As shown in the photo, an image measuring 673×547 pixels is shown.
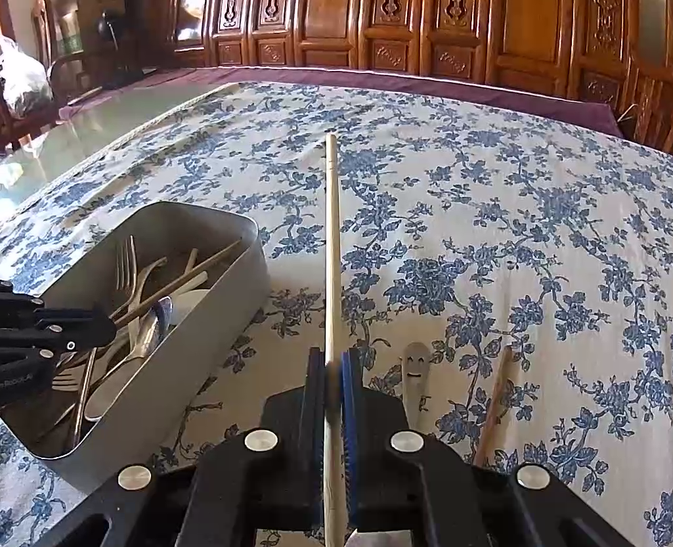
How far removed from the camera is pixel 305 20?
4.216 feet

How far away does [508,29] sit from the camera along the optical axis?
1002mm

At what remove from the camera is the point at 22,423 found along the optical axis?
0.20 metres

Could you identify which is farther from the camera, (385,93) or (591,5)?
(591,5)

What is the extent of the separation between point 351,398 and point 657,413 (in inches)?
9.19

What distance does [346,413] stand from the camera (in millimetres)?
94

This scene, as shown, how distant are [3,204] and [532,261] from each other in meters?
0.71

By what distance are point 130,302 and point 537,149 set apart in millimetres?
503

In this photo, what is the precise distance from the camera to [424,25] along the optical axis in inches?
43.98

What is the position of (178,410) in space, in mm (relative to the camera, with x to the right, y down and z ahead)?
(-93, 81, 217)

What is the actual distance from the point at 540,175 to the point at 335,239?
0.37m

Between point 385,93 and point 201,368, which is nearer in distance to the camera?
point 201,368

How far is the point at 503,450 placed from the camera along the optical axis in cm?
19.4

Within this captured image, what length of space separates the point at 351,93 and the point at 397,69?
0.69 m

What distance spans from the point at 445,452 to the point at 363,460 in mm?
17

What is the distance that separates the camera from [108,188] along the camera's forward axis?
449 millimetres

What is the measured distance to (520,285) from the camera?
0.29 metres

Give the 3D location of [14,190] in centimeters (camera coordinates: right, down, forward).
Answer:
(-53.9, -13.5, 50.8)

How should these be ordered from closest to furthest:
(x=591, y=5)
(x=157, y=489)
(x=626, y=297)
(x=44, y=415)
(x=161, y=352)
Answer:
(x=157, y=489), (x=161, y=352), (x=44, y=415), (x=626, y=297), (x=591, y=5)

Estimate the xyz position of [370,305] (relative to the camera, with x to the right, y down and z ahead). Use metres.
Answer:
(0.024, 0.022, 0.285)

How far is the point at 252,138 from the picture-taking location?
53.1 cm

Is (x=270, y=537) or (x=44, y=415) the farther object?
(x=44, y=415)

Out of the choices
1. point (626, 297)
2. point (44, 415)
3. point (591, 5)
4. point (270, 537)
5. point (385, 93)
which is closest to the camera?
point (270, 537)
